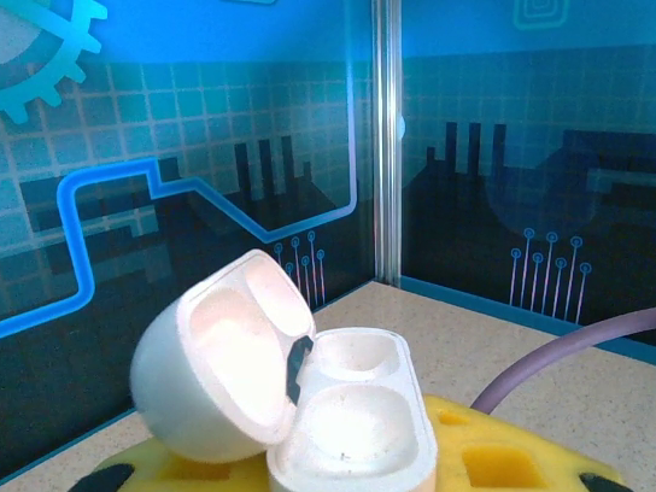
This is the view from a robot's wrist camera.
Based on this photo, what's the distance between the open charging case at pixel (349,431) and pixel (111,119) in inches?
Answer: 21.7 inches
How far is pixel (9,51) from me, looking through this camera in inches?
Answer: 17.8 inches
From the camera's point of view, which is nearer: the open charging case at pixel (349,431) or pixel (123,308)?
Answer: the open charging case at pixel (349,431)
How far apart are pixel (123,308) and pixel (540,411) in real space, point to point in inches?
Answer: 20.2 inches
